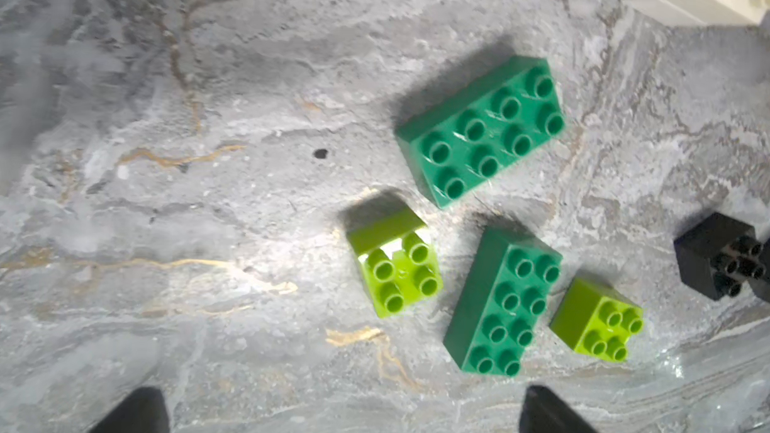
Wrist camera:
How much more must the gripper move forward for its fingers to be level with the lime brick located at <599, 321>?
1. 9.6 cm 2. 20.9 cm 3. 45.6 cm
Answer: 1. 9.6 cm
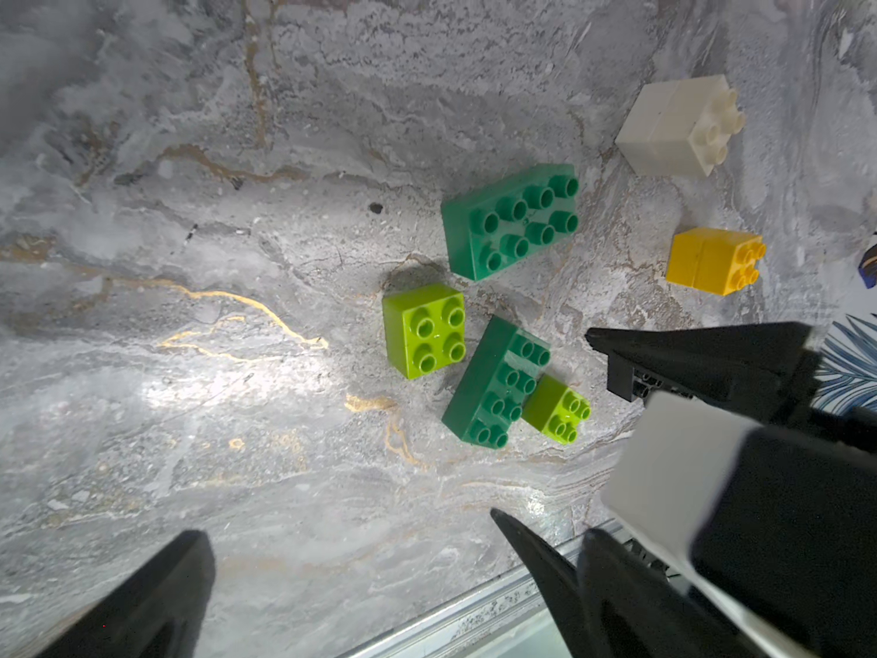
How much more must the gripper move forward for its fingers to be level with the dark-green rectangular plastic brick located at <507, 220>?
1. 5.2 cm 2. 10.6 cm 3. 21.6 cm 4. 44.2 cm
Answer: 2. 10.6 cm
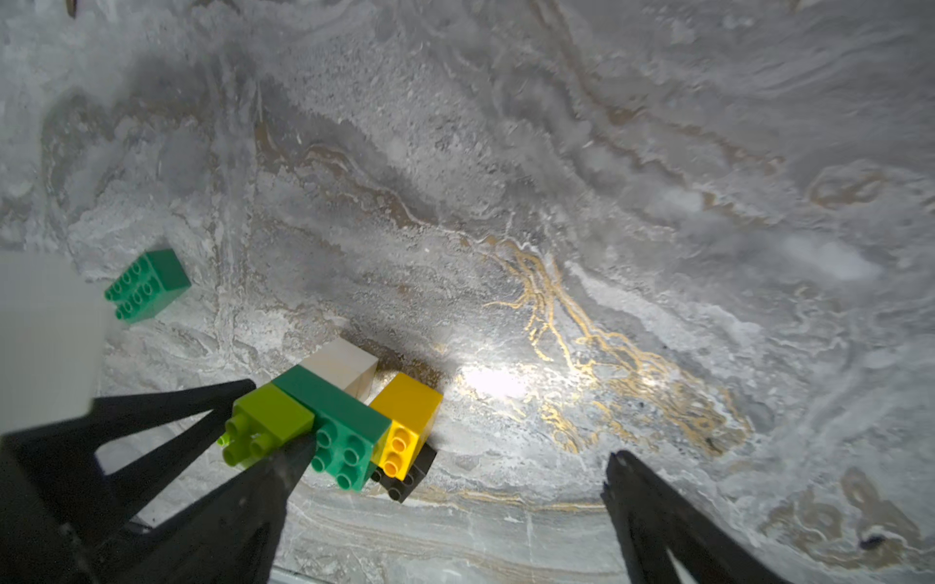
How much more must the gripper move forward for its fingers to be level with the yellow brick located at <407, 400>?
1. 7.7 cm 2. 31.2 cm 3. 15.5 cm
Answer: 1. 7.7 cm
